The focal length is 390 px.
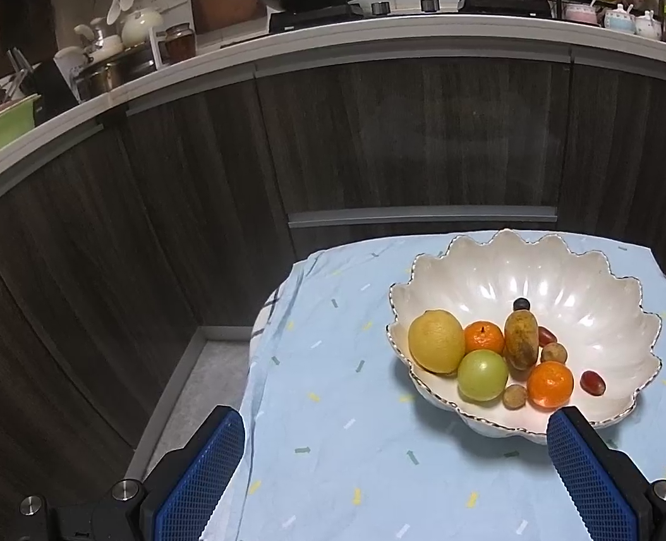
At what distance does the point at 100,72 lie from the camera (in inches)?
40.93

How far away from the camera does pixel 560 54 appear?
520 millimetres

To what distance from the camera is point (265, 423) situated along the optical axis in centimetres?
36.2

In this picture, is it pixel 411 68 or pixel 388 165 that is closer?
pixel 411 68

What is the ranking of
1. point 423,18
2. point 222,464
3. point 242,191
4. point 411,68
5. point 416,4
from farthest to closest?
point 416,4, point 242,191, point 411,68, point 423,18, point 222,464

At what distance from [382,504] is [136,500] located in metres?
0.269

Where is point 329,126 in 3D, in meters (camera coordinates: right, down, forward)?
(-0.013, -0.276, 0.709)

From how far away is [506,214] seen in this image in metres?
0.729

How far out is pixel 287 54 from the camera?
63.4cm

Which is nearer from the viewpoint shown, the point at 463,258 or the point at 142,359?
the point at 463,258

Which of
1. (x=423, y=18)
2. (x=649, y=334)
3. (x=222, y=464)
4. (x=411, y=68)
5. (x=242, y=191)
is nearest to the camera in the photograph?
(x=222, y=464)

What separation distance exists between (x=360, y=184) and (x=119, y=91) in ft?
1.928

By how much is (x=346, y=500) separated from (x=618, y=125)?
30.24 inches

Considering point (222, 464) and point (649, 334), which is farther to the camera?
point (649, 334)

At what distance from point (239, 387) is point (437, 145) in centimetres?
79.0

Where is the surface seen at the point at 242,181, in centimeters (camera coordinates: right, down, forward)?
(-19.8, -19.3, 81.3)

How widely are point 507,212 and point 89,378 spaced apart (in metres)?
0.951

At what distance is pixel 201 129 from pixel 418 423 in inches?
27.85

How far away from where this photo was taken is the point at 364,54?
0.609 m

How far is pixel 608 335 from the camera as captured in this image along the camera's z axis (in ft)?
1.118

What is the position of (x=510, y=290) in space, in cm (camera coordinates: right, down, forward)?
(21.5, 2.2, 43.6)

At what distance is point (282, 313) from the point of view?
0.487 m

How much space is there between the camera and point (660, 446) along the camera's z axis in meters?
0.236
